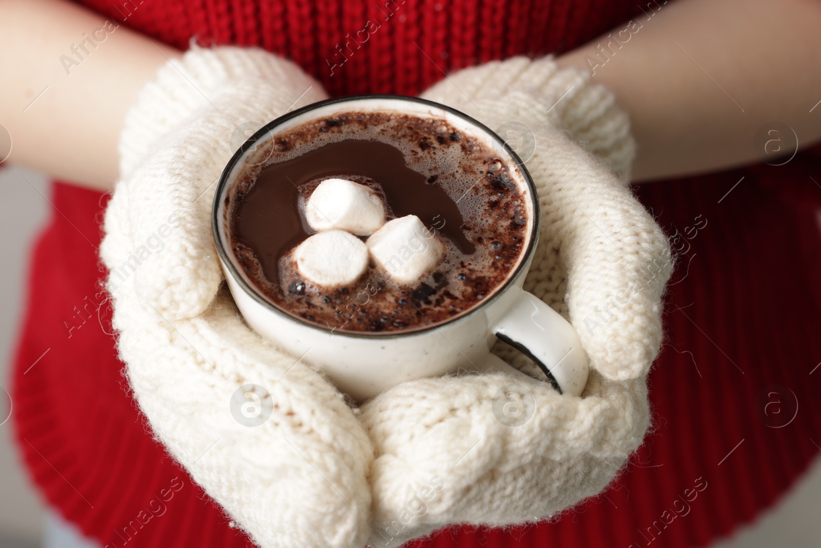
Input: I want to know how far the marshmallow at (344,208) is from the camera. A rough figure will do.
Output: I'd say 33 cm.
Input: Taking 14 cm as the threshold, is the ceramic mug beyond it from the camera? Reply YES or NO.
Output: YES
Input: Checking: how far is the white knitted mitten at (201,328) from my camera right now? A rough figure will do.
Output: Approximately 34 cm.
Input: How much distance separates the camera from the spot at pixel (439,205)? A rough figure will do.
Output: I'd say 35 cm.
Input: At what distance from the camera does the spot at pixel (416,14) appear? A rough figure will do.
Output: Close to 45 cm.
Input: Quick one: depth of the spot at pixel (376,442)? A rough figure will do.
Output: Its depth is about 34 cm.
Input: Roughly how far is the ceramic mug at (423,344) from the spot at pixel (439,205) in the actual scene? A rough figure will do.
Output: Roughly 5 cm in a straight line.
